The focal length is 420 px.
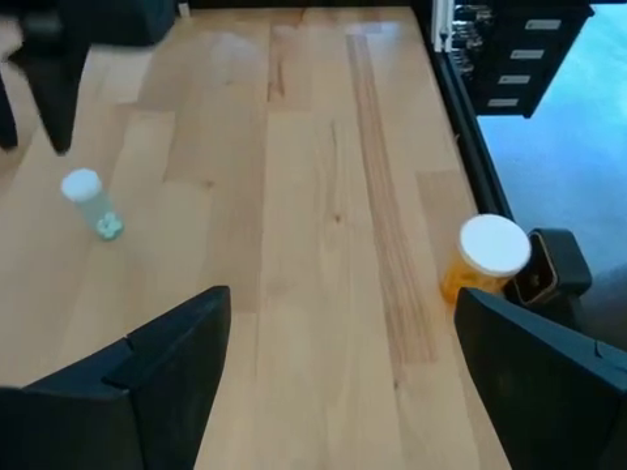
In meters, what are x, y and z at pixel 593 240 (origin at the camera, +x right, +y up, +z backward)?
(0.867, -0.018, -1.315)

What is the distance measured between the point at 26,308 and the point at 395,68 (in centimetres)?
44.3

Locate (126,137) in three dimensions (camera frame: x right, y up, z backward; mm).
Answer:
(-189, 98, -422)

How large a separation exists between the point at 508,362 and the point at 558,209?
4.963 feet

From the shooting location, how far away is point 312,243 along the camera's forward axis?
35.4cm

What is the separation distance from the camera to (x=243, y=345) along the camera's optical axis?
0.303 metres

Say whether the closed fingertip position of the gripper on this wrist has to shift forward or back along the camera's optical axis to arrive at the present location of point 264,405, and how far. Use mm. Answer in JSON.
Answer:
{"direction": "forward", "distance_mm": 171}

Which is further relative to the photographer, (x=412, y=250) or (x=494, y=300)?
(x=412, y=250)

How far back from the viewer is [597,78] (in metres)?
1.791

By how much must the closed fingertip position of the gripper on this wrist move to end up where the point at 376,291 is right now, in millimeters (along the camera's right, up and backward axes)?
(42, -24, -221)

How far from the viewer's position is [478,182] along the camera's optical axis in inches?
15.69

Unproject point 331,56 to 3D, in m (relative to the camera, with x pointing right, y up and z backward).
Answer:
(0.021, 0.214, -0.508)

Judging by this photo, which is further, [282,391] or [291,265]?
[291,265]

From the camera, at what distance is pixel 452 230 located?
36.7cm

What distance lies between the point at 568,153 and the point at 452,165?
139.0cm

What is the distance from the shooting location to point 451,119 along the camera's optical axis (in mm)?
456

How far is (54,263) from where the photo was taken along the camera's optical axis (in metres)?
0.338

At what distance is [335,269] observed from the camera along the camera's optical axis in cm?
34.1

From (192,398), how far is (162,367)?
17 millimetres

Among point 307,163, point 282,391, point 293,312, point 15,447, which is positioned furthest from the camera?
point 307,163

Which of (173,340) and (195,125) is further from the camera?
(195,125)

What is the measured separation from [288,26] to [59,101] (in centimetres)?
38.1

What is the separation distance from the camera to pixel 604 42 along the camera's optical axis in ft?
6.417

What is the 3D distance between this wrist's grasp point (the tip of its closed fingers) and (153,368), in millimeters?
55

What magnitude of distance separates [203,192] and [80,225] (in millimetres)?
108

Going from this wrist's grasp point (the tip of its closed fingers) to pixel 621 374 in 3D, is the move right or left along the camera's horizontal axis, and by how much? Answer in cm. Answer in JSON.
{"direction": "right", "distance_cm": 3.9}

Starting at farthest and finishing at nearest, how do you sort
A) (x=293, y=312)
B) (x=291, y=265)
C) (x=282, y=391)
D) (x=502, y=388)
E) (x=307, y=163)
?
(x=307, y=163) > (x=291, y=265) > (x=293, y=312) > (x=282, y=391) > (x=502, y=388)
